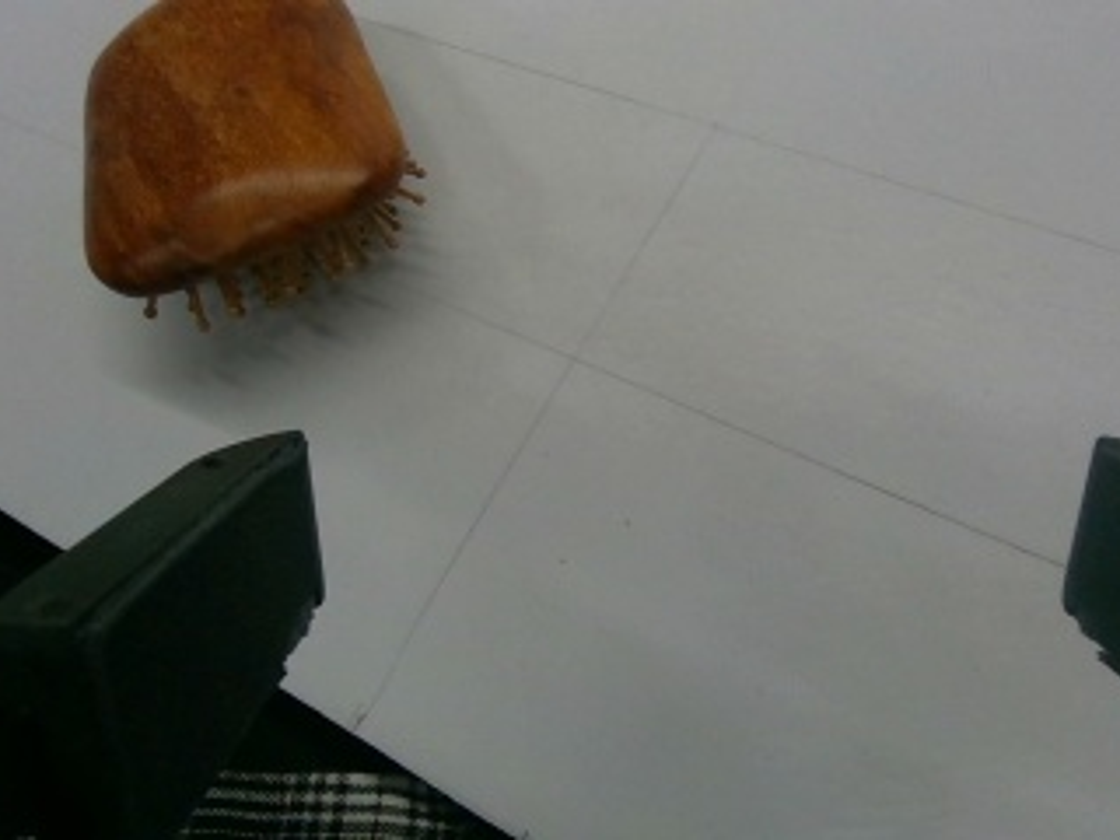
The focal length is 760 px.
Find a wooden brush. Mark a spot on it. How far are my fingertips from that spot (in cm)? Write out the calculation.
Where the fingertips would meet: pixel (678, 463), depth ≈ 11.2 cm
Wooden brush: pixel (250, 166), depth ≈ 18.1 cm
Ahead = object depth − fingertip depth = 18.1 − 11.2 = 6.9 cm
Right of the fingertips ≈ -9.7 cm
Down from the fingertips ≈ -6.7 cm
Distance = √(ahead² + right² + down²) = √(6.9² + (-9.7)² + (-6.7)²) = 13.7 cm
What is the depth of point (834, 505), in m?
0.19
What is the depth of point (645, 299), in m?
0.22
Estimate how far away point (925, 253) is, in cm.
21.7
